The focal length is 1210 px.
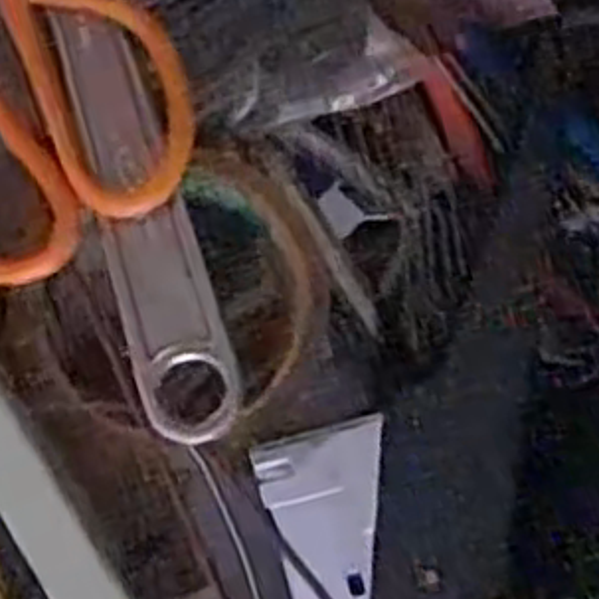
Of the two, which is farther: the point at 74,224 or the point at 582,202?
the point at 582,202

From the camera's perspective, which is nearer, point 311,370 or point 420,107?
point 311,370

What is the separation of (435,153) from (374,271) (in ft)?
0.146

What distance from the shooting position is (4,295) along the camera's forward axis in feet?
1.147

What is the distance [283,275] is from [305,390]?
3.4cm

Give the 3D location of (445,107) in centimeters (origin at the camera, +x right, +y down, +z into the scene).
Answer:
(4.8, -6.2, 39.3)

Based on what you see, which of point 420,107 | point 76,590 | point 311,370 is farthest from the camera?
point 420,107

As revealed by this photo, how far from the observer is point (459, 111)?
0.392m

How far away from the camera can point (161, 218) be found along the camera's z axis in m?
0.342

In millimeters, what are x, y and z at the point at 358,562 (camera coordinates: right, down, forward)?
(17, 74, 354)

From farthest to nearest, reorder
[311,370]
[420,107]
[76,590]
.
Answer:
[420,107] > [311,370] > [76,590]

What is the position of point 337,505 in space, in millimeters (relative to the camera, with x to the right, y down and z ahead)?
(11, 58, 355)

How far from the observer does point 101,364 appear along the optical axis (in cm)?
34.9

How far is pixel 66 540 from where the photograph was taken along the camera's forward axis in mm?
323

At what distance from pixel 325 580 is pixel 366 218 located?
4.74 inches

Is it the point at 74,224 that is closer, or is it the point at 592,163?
the point at 74,224

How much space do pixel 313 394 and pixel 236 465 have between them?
3.0 cm

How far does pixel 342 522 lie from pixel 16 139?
0.476ft

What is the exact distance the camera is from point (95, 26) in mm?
360

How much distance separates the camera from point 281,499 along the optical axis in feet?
1.156

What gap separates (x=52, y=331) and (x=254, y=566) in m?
0.089

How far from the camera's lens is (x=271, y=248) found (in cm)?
36.3

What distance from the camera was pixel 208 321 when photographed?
1.097 feet
